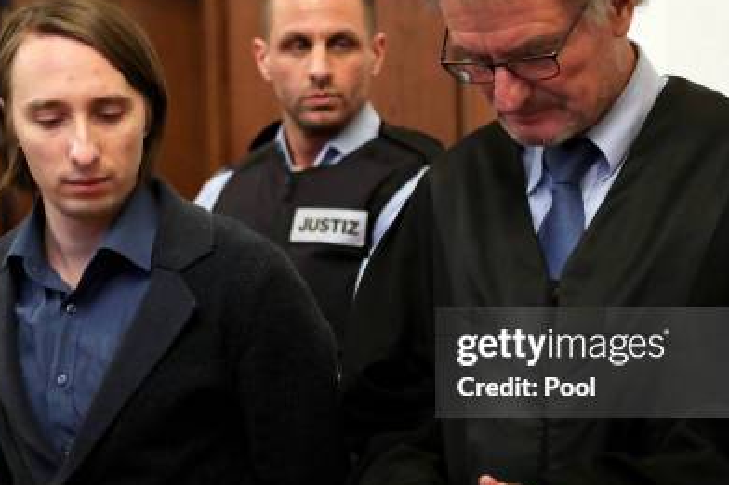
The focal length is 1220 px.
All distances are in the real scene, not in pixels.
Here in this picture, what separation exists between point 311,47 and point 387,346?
1158mm

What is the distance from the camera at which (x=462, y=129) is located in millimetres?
3638

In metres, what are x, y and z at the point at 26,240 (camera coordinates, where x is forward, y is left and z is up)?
(1.74, 0.48, 0.00)

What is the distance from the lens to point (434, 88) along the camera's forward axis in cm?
364

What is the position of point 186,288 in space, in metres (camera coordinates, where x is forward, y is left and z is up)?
(1.64, 0.24, -0.06)

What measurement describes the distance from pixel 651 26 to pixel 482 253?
1.72 meters

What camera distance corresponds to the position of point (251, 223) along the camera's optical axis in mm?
2610

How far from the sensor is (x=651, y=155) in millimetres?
1471

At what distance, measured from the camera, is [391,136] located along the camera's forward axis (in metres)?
2.62

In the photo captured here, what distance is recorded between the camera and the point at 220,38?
13.0ft

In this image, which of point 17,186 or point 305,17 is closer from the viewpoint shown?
point 17,186

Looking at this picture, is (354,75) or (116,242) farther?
(354,75)

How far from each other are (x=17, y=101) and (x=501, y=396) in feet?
2.53

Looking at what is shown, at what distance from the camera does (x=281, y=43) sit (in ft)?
8.61

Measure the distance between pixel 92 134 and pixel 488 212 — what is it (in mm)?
538

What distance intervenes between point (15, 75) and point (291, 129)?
1.04 metres

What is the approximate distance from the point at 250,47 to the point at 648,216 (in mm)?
2652

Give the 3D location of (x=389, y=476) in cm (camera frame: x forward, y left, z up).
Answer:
(153, -3, -29)

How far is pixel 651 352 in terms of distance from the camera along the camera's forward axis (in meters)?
1.39

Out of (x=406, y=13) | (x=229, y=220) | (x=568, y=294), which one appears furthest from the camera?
(x=406, y=13)

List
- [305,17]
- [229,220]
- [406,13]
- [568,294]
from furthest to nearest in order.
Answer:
[406,13]
[305,17]
[229,220]
[568,294]

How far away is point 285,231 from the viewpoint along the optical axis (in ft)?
8.34
